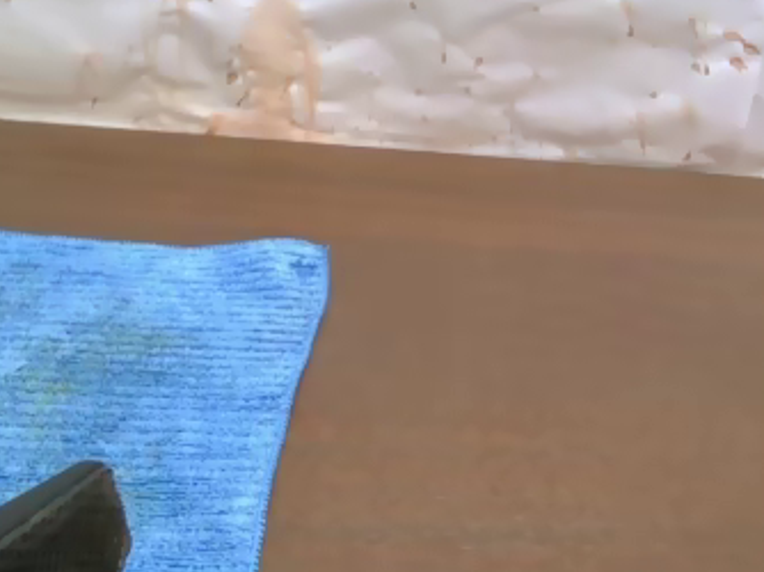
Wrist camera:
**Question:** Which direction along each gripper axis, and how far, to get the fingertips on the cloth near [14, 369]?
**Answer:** 216 millimeters to the left, 135 millimeters down, 193 millimeters forward

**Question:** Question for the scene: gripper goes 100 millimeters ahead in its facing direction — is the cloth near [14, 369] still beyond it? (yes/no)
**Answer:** Yes

